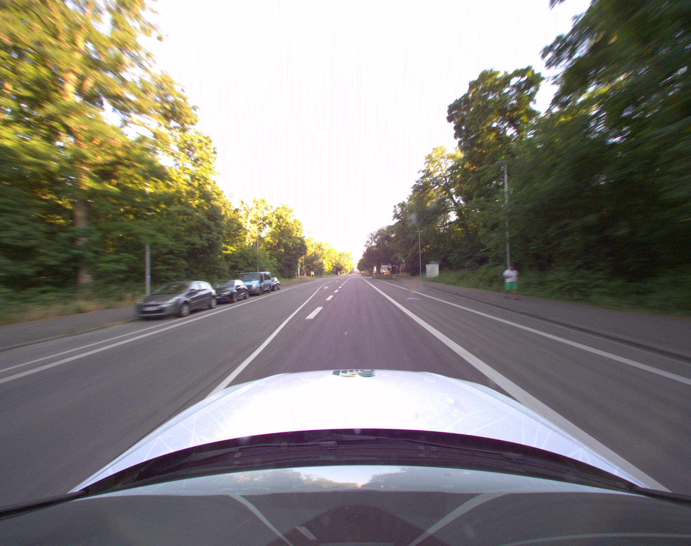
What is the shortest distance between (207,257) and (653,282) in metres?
31.1

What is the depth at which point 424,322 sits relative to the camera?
7652 mm

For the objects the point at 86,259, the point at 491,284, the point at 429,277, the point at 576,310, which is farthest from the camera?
the point at 429,277

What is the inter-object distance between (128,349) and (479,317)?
31.7 ft

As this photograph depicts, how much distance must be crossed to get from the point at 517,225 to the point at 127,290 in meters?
23.2

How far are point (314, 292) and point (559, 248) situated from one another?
15983 millimetres

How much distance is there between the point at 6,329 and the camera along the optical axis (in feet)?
27.3

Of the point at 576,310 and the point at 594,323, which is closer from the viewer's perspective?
the point at 594,323

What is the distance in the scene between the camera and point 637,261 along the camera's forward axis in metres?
11.8

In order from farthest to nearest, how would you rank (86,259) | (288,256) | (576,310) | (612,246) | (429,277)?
(288,256) > (429,277) > (86,259) > (612,246) > (576,310)

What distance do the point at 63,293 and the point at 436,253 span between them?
47.5 metres

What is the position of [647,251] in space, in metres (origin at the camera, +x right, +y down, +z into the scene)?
(13.54, -0.89, 11.79)

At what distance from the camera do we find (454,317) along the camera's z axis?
8596 millimetres

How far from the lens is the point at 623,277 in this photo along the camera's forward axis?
11.1 metres

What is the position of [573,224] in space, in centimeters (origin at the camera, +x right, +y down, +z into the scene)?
(974, -202, 1127)

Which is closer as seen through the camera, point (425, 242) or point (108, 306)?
point (108, 306)

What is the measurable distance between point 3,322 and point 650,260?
2489 centimetres

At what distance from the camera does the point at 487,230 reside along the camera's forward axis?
24.8 metres

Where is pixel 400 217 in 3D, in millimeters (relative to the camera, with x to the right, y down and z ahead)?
(11100, -11733, 57513)

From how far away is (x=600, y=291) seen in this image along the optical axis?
1068 cm

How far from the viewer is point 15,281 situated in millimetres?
13211

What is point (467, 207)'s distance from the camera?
56.3 ft

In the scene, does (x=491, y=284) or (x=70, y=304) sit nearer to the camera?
(x=70, y=304)
